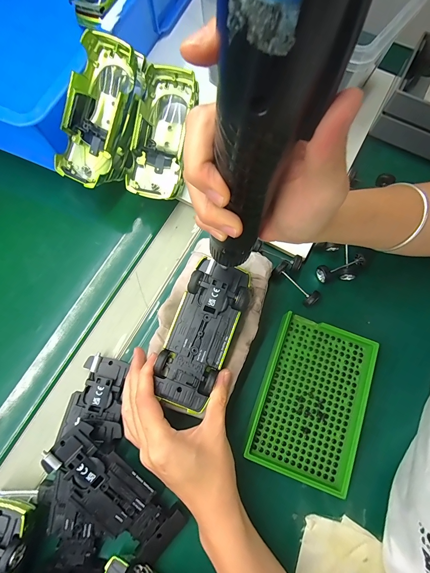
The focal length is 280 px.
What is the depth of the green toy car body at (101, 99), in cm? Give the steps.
Opposite edges: (115, 37), (86, 187)
True span ≈ 15.4 cm
Span in pixels = √((115 − 86)² + (187 − 37)²) = 153 px
Depth = focal length × true span / span in pixels = 280 × 15.4 / 153 = 28.2 cm
